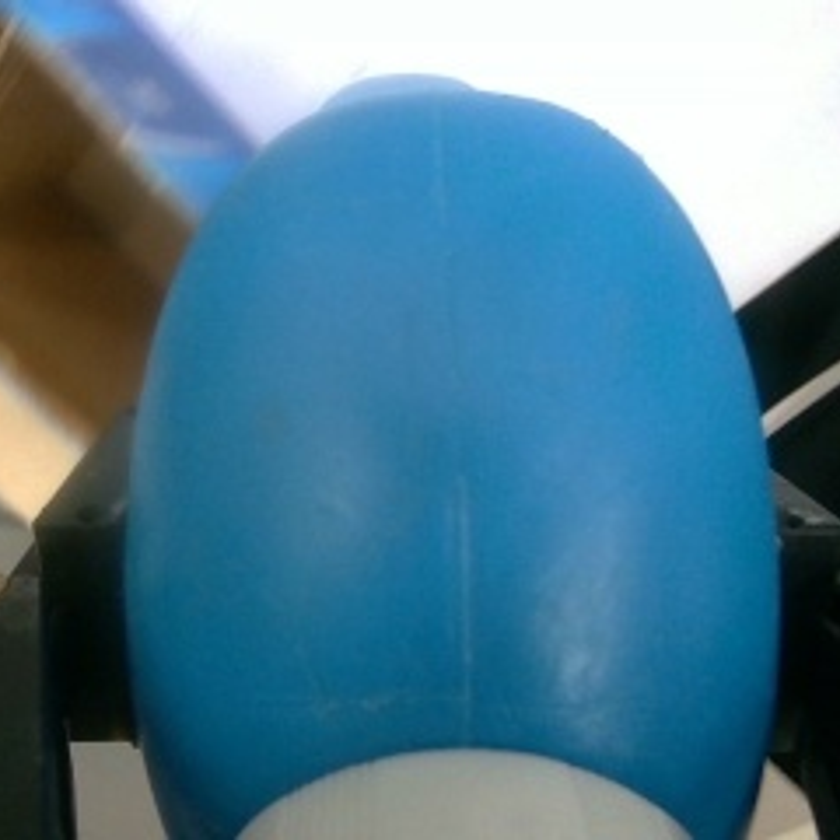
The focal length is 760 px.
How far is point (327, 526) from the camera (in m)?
0.063
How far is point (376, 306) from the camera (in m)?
0.067
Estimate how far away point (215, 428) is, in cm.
6.8
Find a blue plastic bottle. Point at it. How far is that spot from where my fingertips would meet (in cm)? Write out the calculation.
Where the fingertips would meet: pixel (395, 464), depth ≈ 11.2 cm
Blue plastic bottle: pixel (453, 516), depth ≈ 6.2 cm
Forward = object depth − fingertip depth = 6.2 − 11.2 = -5.0 cm
Right of the fingertips ≈ 0.0 cm
Down from the fingertips ≈ 0.1 cm
Straight-line distance = √(forward² + right² + down²) = √((-5.0)² + 0.0² + 0.1²) = 5.0 cm
